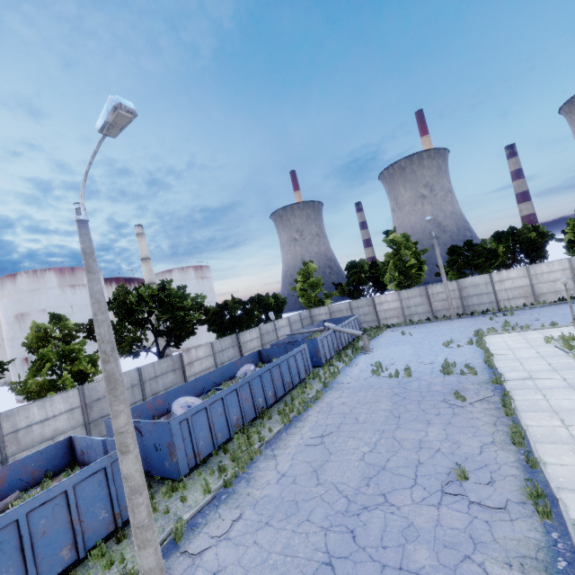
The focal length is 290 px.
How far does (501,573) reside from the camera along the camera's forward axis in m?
5.20

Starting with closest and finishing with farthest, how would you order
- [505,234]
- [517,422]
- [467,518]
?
[467,518] → [517,422] → [505,234]

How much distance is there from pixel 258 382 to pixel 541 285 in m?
27.7

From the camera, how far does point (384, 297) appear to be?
33.3 meters

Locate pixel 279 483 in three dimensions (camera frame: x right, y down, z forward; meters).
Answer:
(-0.24, 6.27, 9.19)

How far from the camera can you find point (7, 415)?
39.4ft

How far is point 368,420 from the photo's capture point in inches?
475

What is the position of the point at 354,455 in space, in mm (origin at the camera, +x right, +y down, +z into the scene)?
(2286, 5723, 9820)

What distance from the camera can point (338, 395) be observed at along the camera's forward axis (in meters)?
15.5

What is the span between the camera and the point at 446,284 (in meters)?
28.9

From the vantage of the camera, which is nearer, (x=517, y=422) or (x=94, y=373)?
(x=517, y=422)

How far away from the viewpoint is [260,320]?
35.6 m

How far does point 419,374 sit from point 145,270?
1998 inches

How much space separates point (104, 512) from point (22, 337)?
42.6 meters

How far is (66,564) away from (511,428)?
12918 millimetres

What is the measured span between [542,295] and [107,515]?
34374 millimetres

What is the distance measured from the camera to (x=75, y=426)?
13.9 metres

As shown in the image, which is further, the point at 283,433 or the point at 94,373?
the point at 94,373

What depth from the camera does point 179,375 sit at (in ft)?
63.0

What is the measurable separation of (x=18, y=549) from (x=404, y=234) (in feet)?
117

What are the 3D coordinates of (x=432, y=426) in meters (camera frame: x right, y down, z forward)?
(5.29, 5.06, 10.48)

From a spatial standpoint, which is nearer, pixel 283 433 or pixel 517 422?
pixel 517 422

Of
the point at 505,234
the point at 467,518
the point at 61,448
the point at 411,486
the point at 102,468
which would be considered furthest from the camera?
the point at 505,234
